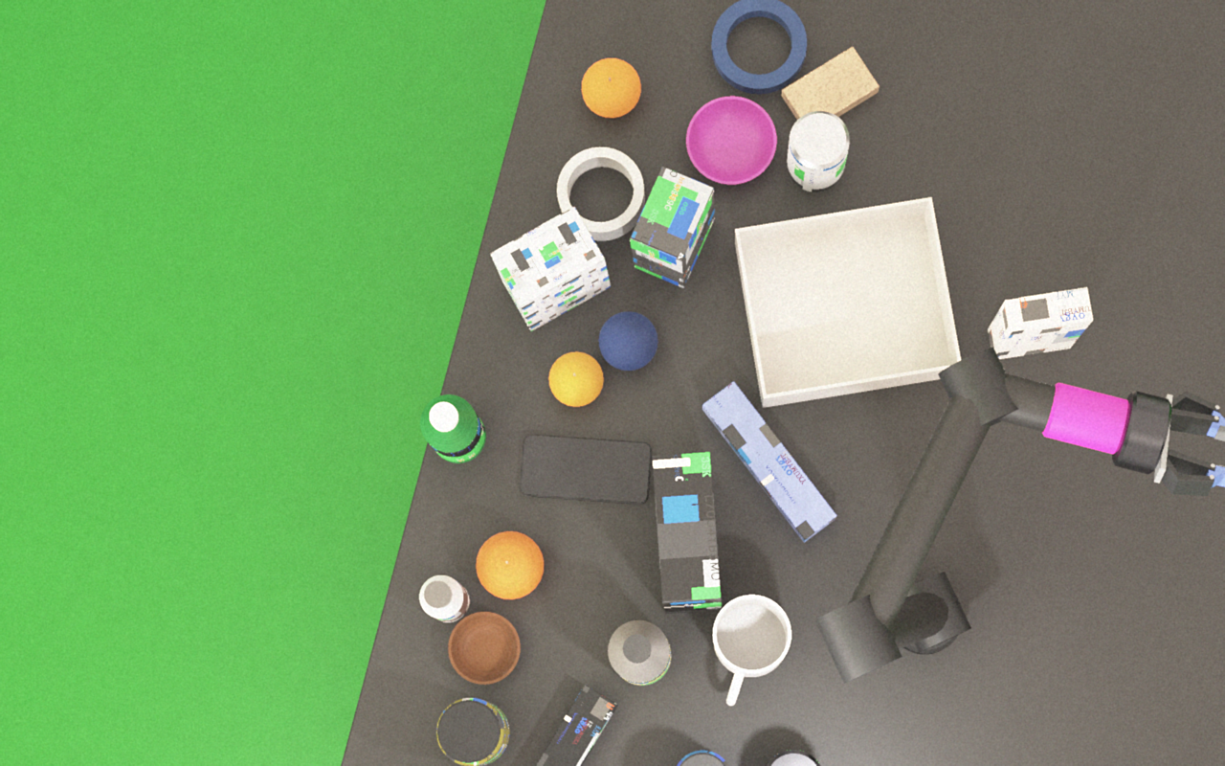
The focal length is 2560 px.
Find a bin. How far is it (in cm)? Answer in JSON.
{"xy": [846, 302], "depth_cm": 291.2}
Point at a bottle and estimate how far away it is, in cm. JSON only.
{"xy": [444, 598], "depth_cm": 276.9}
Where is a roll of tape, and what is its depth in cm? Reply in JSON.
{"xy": [609, 161], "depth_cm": 292.0}
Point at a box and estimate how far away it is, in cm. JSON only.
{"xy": [1040, 323], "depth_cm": 271.5}
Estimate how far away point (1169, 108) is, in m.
2.934
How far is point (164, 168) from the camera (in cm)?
380.0
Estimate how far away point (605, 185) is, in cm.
294.8
